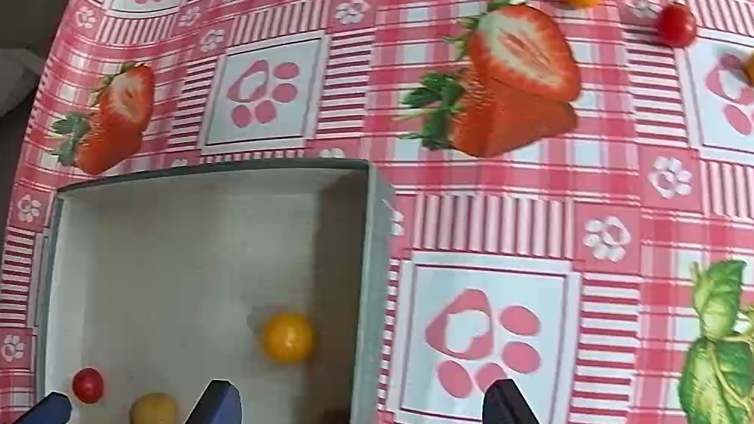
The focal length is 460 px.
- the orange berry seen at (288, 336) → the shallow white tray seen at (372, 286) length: 1.7 inches.
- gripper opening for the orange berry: 0.9 inches.
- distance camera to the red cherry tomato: 9.4 inches.
